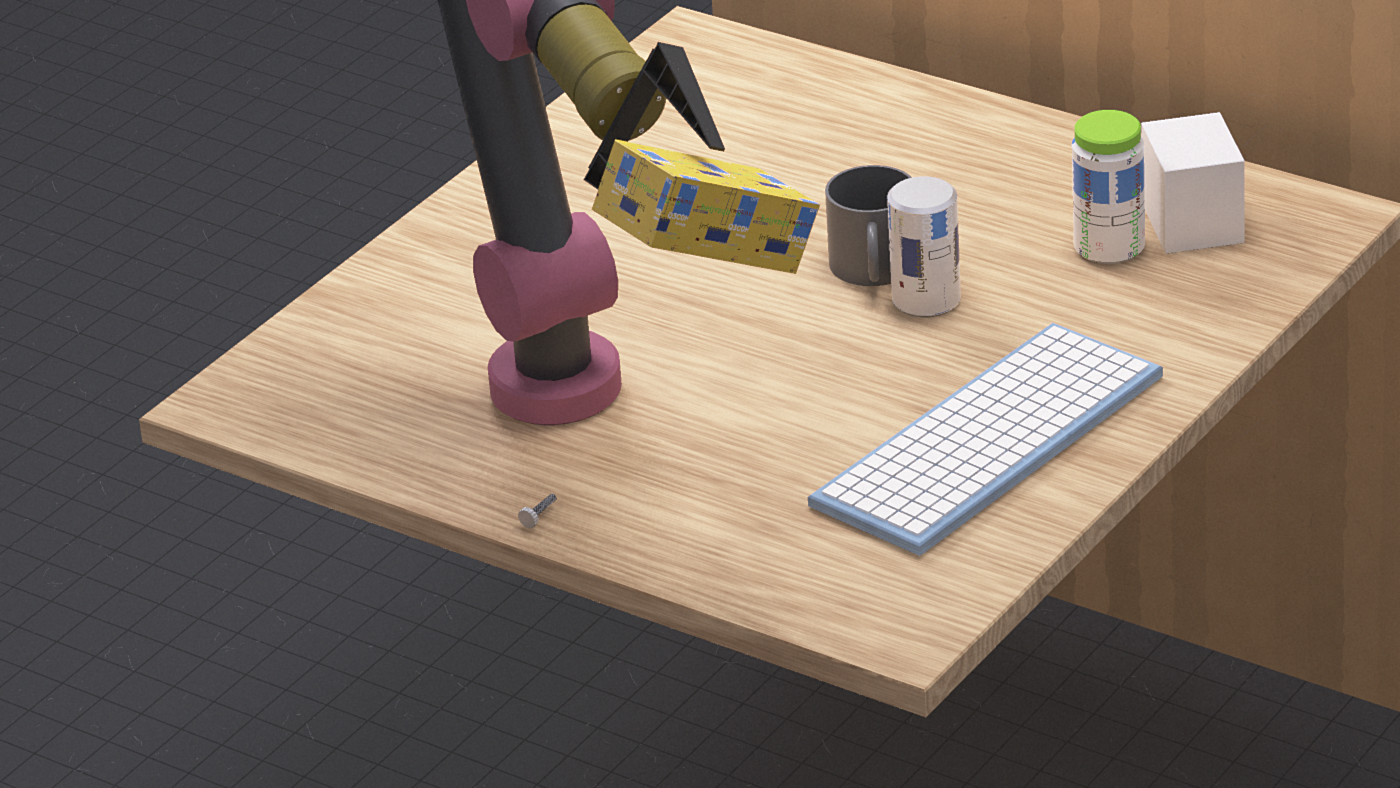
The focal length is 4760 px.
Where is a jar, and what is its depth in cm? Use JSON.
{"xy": [1108, 187], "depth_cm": 454.8}
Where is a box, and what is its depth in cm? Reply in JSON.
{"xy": [1193, 183], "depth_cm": 457.2}
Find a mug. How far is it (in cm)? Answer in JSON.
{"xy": [860, 223], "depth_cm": 455.8}
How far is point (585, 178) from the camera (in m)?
4.146
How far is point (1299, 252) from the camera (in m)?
4.599
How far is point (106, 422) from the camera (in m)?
5.735
